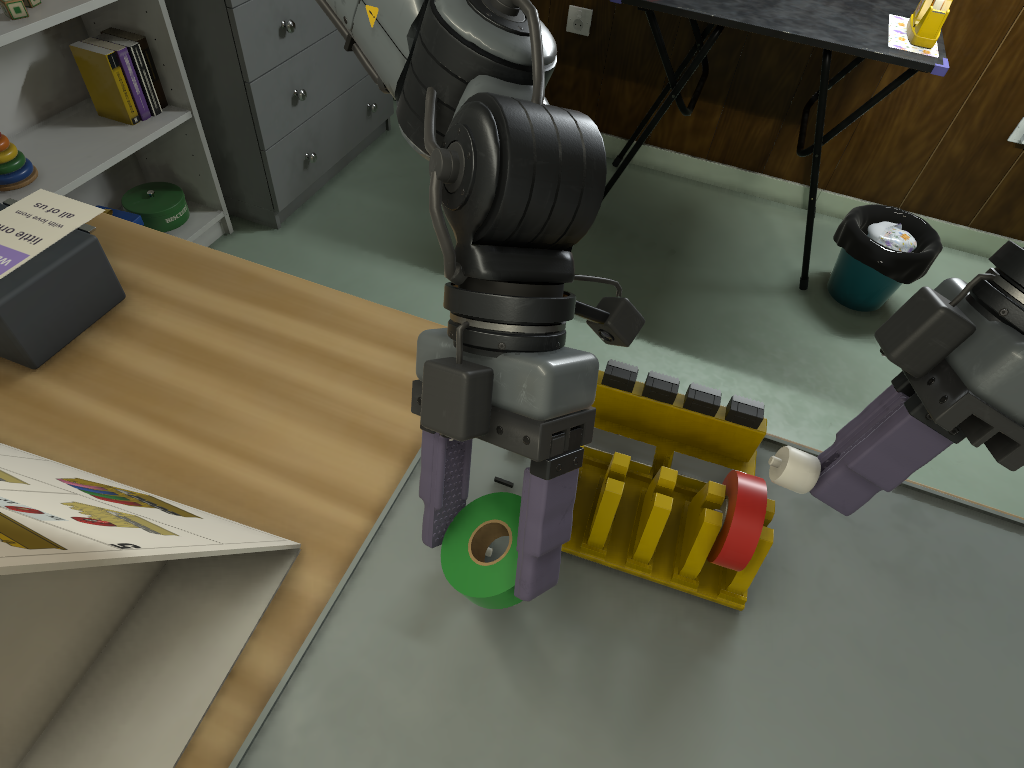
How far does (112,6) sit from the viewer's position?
5.245 feet

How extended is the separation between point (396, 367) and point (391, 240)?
5.246ft

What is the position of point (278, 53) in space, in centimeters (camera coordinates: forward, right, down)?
(179.0, -66.0, -93.5)

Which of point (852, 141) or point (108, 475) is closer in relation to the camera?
point (108, 475)

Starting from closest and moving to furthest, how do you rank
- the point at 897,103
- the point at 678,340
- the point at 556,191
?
the point at 556,191, the point at 678,340, the point at 897,103

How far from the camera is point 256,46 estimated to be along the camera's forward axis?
5.582 ft

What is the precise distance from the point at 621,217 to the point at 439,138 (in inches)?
80.62

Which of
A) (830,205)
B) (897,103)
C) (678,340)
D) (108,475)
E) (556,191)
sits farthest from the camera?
(830,205)

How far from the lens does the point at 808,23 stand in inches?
64.12

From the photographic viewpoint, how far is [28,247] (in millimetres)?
550

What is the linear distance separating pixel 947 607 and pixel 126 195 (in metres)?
2.159

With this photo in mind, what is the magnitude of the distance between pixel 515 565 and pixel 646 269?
1.864 m

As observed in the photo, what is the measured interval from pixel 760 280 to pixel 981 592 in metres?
1.773

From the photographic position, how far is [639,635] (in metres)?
0.438

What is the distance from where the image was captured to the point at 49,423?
20.57 inches

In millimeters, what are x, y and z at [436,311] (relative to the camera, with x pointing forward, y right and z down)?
(1889, -225, -216)

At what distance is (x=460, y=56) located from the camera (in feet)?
1.031

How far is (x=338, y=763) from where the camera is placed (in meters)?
0.374

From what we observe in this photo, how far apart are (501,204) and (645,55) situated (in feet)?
7.574

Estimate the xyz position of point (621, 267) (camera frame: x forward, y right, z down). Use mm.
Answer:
(2099, 363, -387)

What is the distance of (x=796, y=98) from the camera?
7.160 feet

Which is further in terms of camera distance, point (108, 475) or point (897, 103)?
point (897, 103)

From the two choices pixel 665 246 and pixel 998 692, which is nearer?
pixel 998 692
